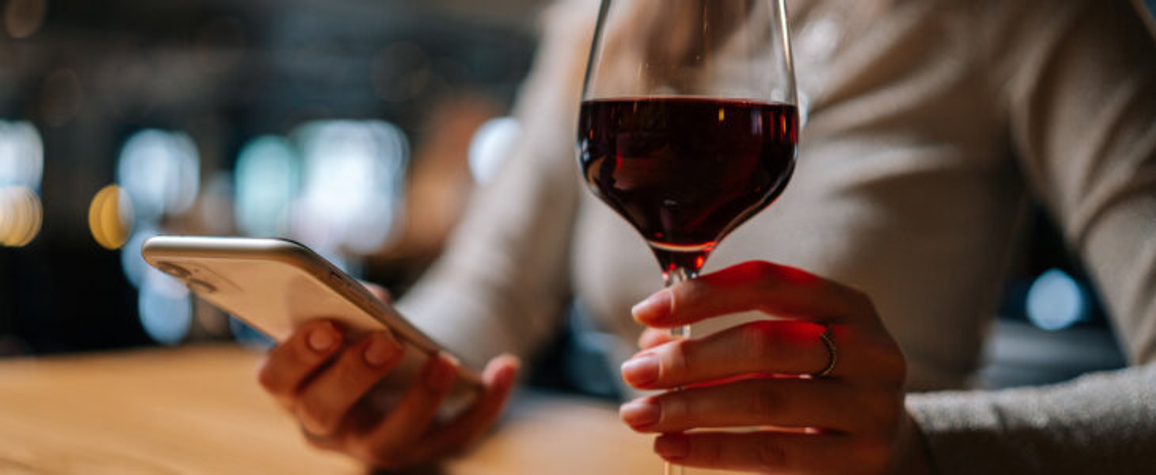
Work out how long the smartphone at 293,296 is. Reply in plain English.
Probably 5.4 inches.
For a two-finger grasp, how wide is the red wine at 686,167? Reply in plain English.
Somewhere near 3.0 inches.
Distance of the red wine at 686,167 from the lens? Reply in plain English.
The red wine at 686,167 sits about 22.0 inches away.
